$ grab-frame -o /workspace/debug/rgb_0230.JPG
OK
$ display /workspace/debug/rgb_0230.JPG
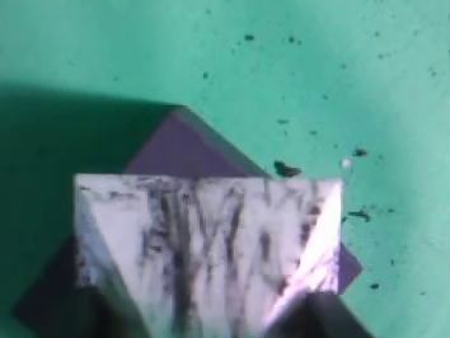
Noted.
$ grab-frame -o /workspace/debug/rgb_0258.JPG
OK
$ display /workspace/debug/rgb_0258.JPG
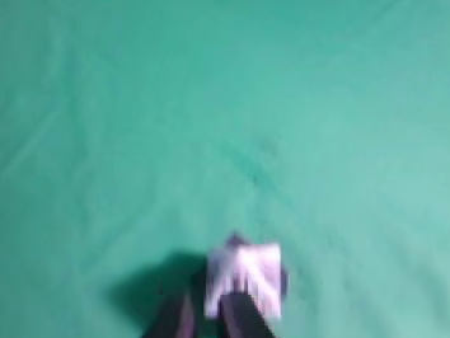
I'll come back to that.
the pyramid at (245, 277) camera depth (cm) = 43.8
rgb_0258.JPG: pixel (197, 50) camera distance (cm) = 64.1
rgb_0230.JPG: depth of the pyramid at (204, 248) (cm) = 11.5
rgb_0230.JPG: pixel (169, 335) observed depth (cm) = 11.4
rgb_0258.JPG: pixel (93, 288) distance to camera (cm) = 50.6
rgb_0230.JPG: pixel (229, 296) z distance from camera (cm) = 11.5
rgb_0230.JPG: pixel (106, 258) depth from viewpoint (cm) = 11.5
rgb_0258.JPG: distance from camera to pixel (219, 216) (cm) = 54.0
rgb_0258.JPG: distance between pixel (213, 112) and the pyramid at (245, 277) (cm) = 20.9
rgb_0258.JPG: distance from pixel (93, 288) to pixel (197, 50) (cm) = 27.0
